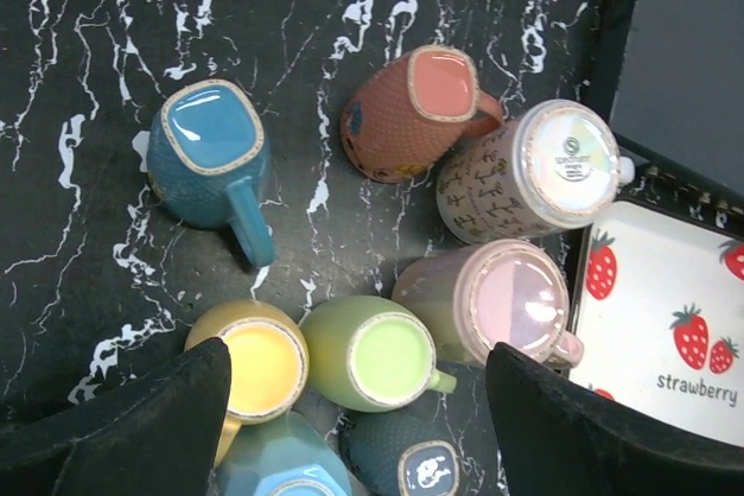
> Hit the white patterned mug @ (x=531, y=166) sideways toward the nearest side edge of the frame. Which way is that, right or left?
right
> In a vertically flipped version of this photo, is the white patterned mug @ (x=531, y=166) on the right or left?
right
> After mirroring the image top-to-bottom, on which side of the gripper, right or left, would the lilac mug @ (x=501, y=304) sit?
right
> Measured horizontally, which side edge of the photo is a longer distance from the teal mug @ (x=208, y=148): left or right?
right
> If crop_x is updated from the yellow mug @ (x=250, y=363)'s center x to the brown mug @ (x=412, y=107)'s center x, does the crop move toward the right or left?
right
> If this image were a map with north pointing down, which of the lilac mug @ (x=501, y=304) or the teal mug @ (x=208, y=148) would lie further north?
the lilac mug
